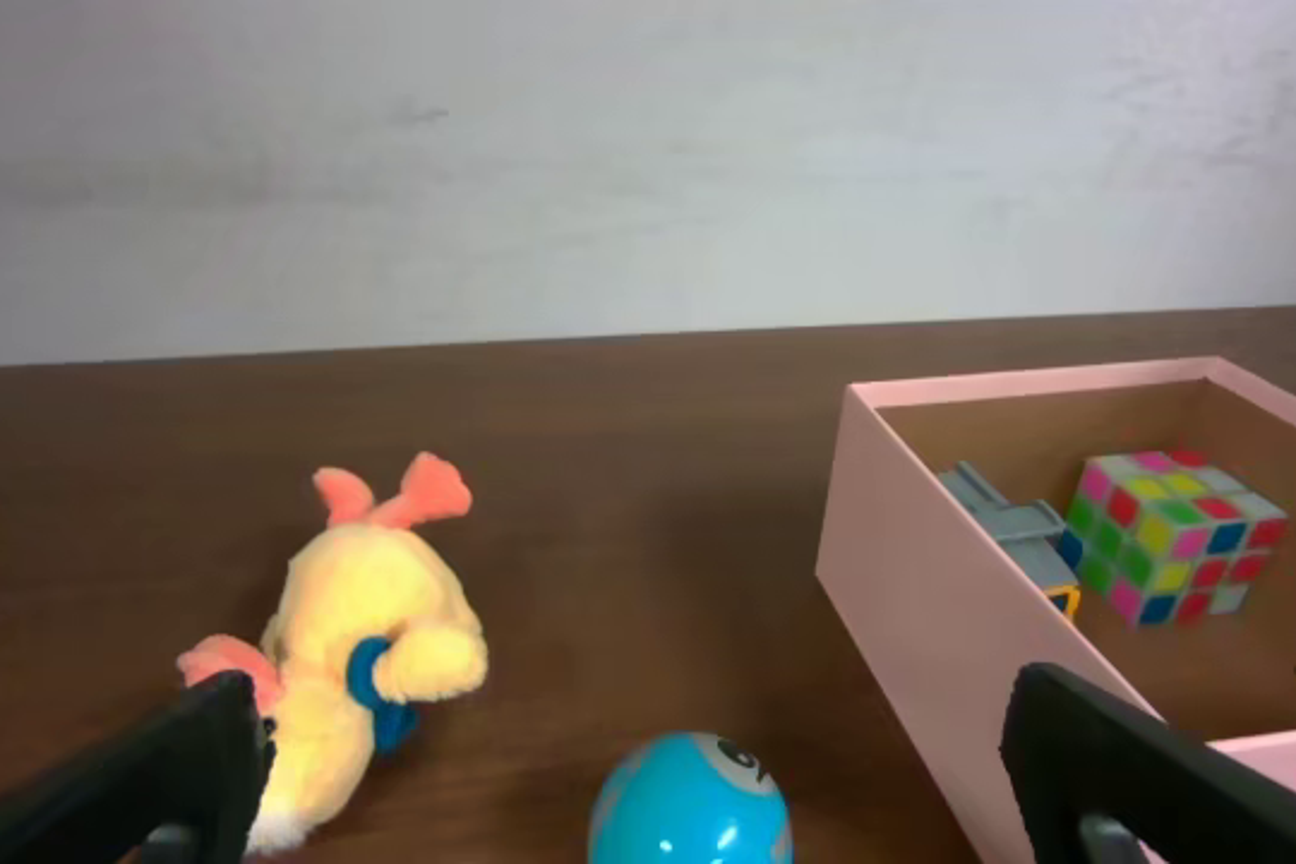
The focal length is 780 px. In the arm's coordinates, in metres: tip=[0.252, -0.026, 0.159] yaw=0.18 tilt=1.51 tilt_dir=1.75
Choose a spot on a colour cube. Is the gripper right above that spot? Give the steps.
Colour cube: at (1172, 536)
Where the gripper would land: below the picture
Gap right in the picture: about 0.228 m
Gap up in the picture: about 0.197 m
Picture right, in the arm's axes = (cos(yaw), sin(yaw)) = (cos(0.18), sin(0.18)) = (0.984, 0.179)
Picture up, in the arm's axes = (-sin(yaw), cos(yaw)) = (-0.179, 0.984)
Move = gap right * picture right + gap up * picture up = 0.228 * (0.984, 0.179) + 0.197 * (-0.179, 0.984) = (0.189, 0.235) m
New position = tip + move = (0.252, -0.026) + (0.189, 0.235) = (0.441, 0.209) m
Length of the move = sqrt(0.189^2 + 0.235^2) = 0.302 m
Lined up (within 0.02 m)? 0.302 >= 0.02, so no
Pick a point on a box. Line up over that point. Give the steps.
Box: at (1278, 680)
Where the gripper would land: below the picture
Gap right in the picture: about 0.273 m
Gap up in the picture: about 0.167 m
Picture right, in the arm's axes = (cos(yaw), sin(yaw)) = (cos(0.18), sin(0.18)) = (0.984, 0.179)
Picture up, in the arm's axes = (-sin(yaw), cos(yaw)) = (-0.179, 0.984)
Move = gap right * picture right + gap up * picture up = 0.273 * (0.984, 0.179) + 0.167 * (-0.179, 0.984) = (0.239, 0.213) m
New position = tip + move = (0.252, -0.026) + (0.239, 0.213) = (0.491, 0.187) m
Length of the move = sqrt(0.239^2 + 0.213^2) = 0.320 m
Lined up already (within 0.02 m)? 0.320 >= 0.02, so no
